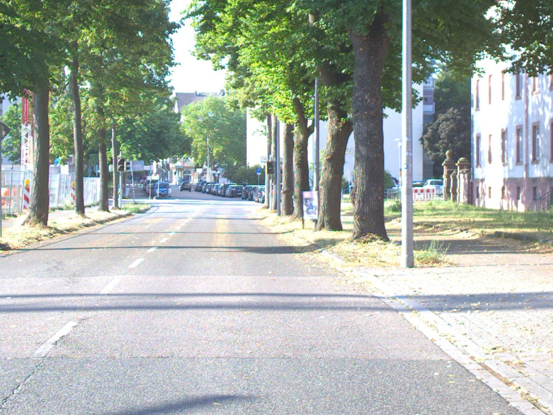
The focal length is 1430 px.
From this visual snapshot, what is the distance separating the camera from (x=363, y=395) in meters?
9.48

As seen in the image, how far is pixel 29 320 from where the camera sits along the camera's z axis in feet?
46.7

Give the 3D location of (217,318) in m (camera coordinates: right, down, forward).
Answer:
(-0.58, 1.09, 14.13)

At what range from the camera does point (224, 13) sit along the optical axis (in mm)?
45739

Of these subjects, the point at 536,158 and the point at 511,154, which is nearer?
the point at 536,158

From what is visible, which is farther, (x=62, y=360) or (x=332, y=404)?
(x=62, y=360)

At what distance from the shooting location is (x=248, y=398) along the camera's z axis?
930cm

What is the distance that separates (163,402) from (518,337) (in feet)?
15.4

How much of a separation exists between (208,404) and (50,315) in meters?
6.12

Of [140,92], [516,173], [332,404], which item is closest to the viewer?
[332,404]

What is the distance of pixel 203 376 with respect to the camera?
33.2 ft

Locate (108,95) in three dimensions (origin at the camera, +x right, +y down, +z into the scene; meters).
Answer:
(-7.90, -5.27, 67.18)

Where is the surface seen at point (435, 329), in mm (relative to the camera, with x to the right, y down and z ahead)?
(1471, 1120, 13326)

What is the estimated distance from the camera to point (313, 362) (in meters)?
10.9

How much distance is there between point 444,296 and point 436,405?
25.2 feet

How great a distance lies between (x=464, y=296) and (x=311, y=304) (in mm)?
2006

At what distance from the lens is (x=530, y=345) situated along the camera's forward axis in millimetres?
12172

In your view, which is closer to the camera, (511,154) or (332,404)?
(332,404)

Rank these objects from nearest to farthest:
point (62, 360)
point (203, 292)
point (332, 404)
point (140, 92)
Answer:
point (332, 404) → point (62, 360) → point (203, 292) → point (140, 92)

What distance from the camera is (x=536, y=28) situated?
118 feet

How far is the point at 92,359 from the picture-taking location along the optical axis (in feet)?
36.0

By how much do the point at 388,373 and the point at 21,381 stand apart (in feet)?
8.54

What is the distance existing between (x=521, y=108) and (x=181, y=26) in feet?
81.1
